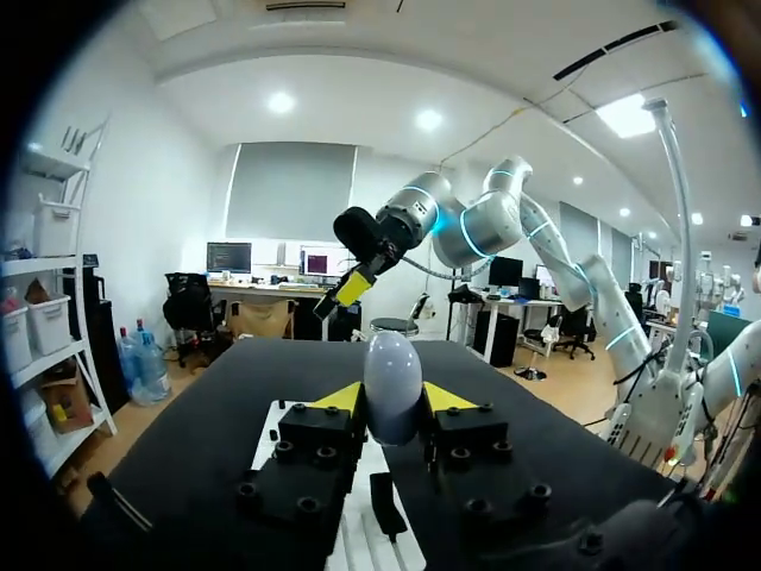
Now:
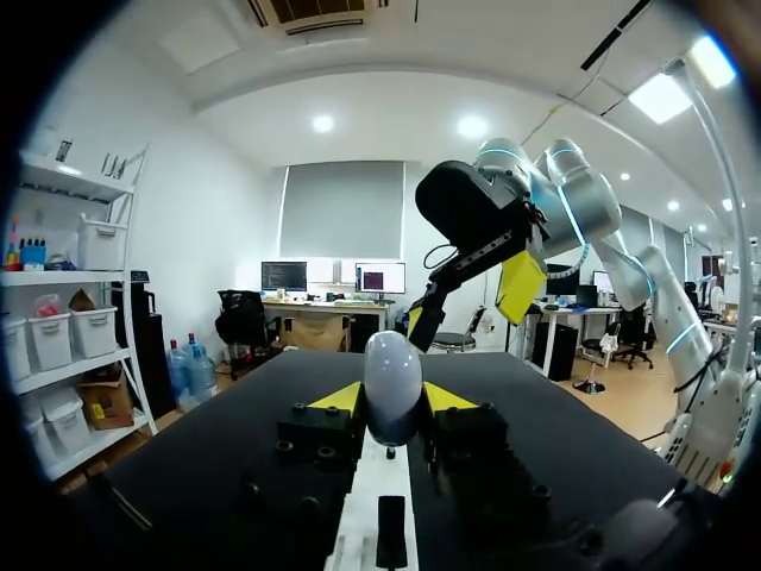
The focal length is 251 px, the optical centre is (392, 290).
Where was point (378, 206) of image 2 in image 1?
[326, 189]
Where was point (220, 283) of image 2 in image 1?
[167, 265]
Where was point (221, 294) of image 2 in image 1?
[168, 277]
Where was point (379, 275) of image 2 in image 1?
[323, 258]
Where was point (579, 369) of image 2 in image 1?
[520, 357]
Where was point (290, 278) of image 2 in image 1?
[235, 260]
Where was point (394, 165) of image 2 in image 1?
[346, 149]
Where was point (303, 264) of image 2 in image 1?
[248, 245]
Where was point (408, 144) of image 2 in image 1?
[364, 130]
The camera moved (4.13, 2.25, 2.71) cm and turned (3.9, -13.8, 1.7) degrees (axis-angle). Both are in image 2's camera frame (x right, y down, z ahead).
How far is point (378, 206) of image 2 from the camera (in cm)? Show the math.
Same point in image 1: (326, 189)
Lens distortion: too large to triangulate
Estimated depth ≈ 294.8 cm
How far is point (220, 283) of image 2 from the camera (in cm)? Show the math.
Same point in image 1: (167, 265)
Lens distortion: too large to triangulate
Estimated depth ≈ 221.2 cm
